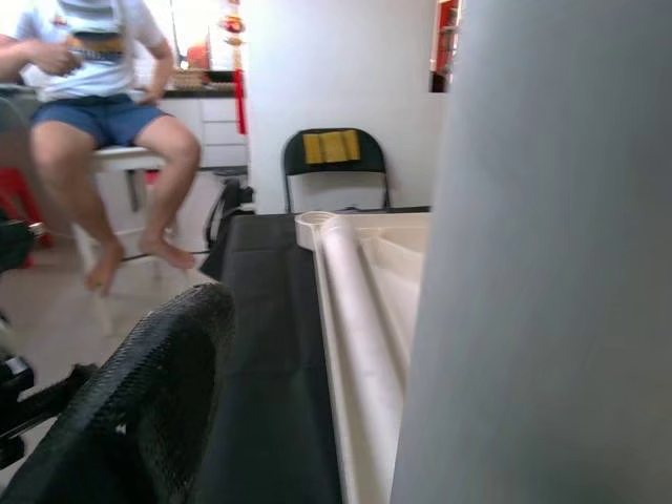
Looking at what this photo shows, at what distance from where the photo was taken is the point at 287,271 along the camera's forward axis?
544mm

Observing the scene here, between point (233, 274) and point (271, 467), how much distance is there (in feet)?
0.962

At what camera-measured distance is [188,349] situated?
7.6 centimetres

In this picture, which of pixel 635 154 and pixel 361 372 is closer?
pixel 635 154

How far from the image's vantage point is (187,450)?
0.071 m

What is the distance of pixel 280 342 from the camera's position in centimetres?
40.3

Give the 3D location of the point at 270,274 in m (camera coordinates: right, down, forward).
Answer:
(-0.079, 0.028, 0.537)

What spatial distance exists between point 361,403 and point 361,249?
29.5cm

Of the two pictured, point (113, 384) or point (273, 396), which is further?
point (273, 396)

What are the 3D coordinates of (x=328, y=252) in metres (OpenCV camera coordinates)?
(-0.007, 0.001, 0.515)

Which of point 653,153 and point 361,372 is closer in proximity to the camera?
point 653,153

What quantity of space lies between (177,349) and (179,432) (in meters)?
0.013

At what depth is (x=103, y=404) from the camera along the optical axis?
0.062 m

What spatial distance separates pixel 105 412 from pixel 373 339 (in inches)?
12.40

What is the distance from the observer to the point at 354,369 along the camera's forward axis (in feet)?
1.046

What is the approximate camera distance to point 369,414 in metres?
0.281

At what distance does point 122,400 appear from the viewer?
6.3 cm
